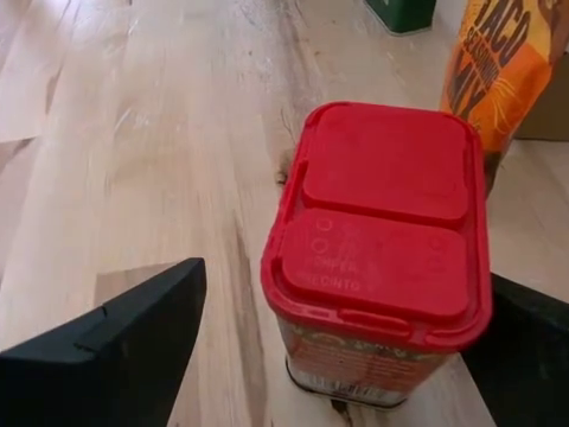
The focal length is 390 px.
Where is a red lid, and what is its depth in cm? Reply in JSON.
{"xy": [376, 274], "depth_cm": 7.7}
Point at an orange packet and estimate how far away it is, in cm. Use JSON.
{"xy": [516, 31], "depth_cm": 11.9}
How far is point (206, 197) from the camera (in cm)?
19.7
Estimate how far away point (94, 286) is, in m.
0.17
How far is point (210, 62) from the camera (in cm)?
26.5
